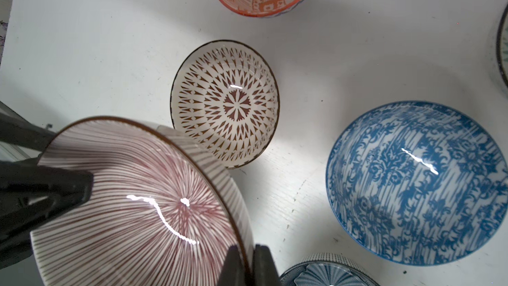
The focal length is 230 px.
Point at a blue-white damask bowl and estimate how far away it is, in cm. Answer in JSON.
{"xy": [418, 190], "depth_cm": 20.8}
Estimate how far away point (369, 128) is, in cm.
20.8
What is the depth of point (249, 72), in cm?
24.1
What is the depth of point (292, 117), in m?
0.253
